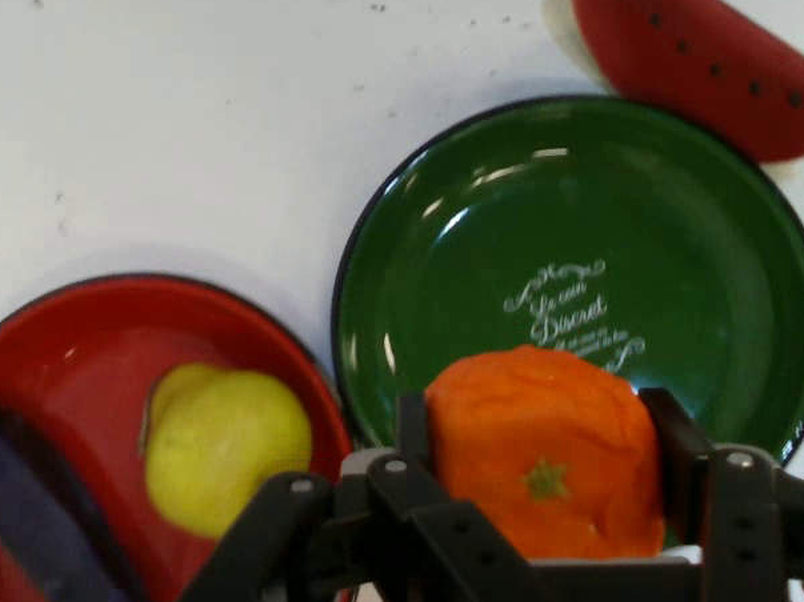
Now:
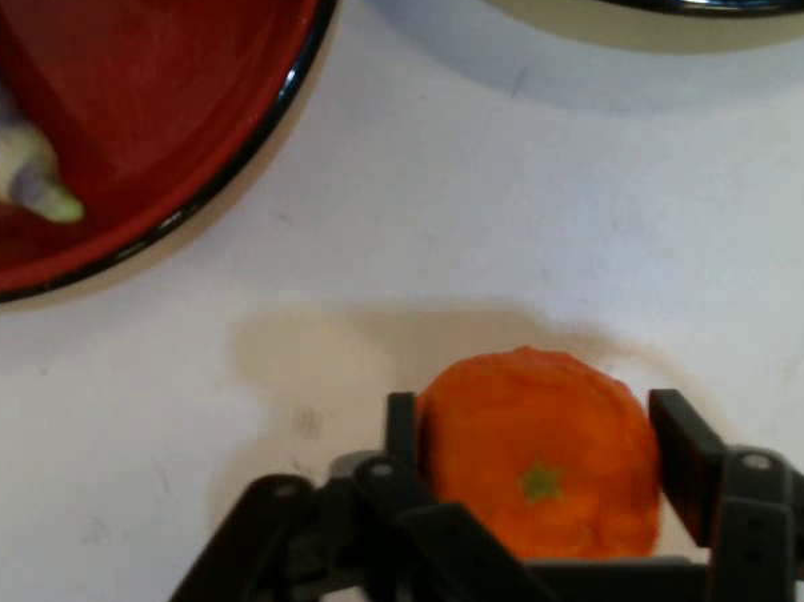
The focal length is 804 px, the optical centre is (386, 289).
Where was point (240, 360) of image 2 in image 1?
out of view
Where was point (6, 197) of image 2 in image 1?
out of view
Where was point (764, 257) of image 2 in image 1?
out of view
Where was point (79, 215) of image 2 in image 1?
out of view
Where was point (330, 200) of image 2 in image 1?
out of view
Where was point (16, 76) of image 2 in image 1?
out of view
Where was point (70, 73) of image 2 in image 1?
out of view
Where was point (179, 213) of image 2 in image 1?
out of view
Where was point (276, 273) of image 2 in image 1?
out of view
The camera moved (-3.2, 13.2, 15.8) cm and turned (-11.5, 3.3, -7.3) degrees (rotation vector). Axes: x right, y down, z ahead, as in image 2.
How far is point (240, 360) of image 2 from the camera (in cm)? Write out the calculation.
Same point in image 1: out of view, so can't triangulate
Depth ≈ 25.1 cm
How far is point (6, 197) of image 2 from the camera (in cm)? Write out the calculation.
Same point in image 1: out of view, so can't triangulate
Depth ≈ 23.7 cm
